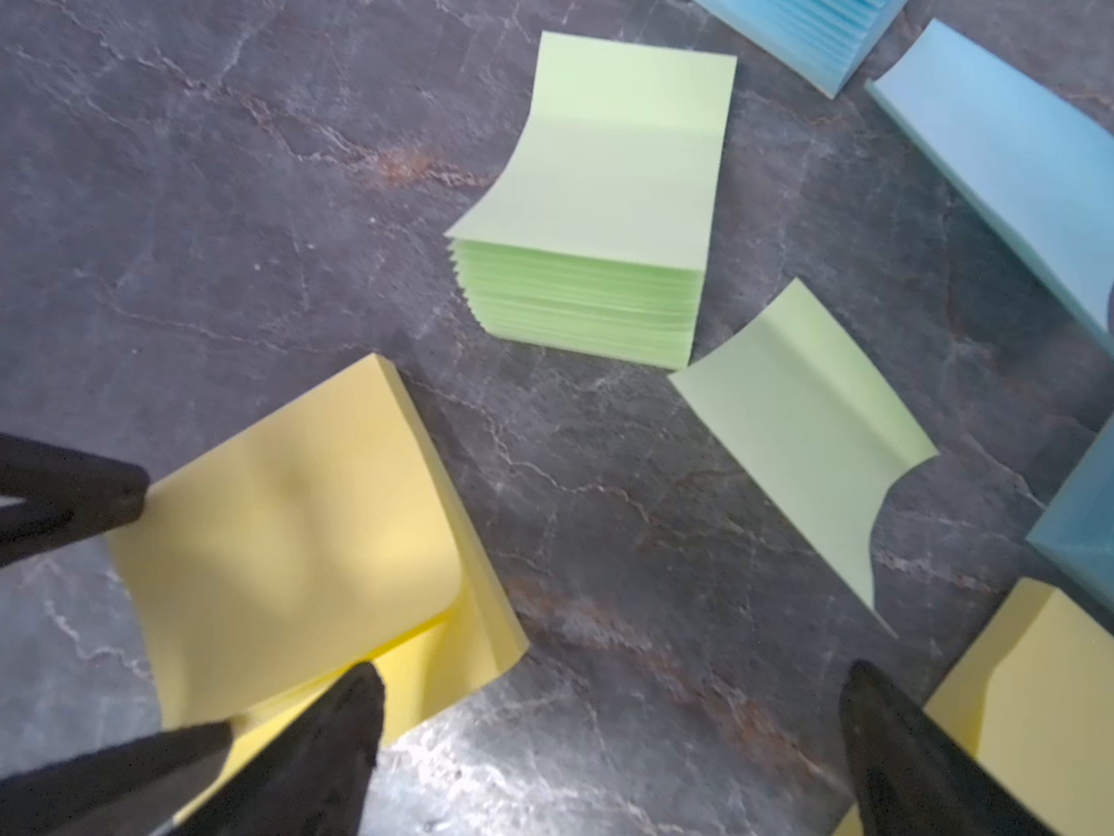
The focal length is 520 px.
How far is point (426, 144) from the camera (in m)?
0.146
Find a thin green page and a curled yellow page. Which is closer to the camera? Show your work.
Thin green page: pixel (791, 396), depth ≈ 13.1 cm
Curled yellow page: pixel (1069, 721), depth ≈ 10.7 cm
Compare the depths: 10.7 < 13.1
Closer: curled yellow page
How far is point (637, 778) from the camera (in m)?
0.122
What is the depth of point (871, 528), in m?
0.127
